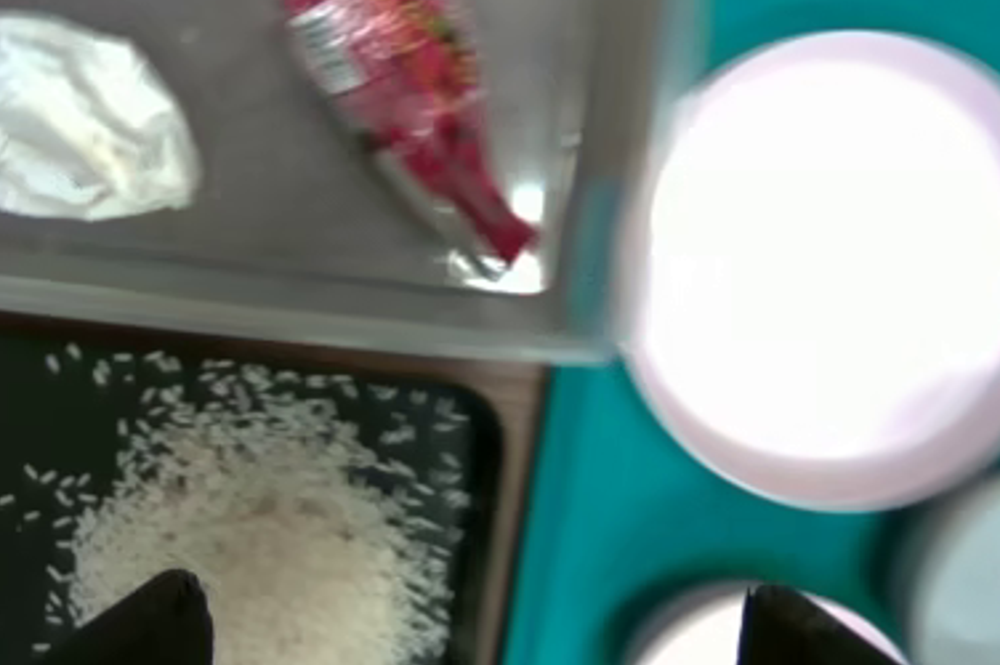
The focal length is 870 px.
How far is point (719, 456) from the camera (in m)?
0.34
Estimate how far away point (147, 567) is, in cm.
34.1
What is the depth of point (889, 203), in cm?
34.7
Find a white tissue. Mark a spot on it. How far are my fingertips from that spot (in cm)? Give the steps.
Where the fingertips would meet: at (470, 616), depth: about 9.5 cm
White tissue: at (78, 150), depth: about 28.8 cm
Forward = object depth - fingertip depth = 28.8 - 9.5 = 19.3 cm
Right of the fingertips: about -13.3 cm
Down from the fingertips: about -8.7 cm
Straight-line distance = sqrt(forward^2 + right^2 + down^2) = sqrt(19.3^2 + (-13.3)^2 + (-8.7)^2) = 25.0 cm
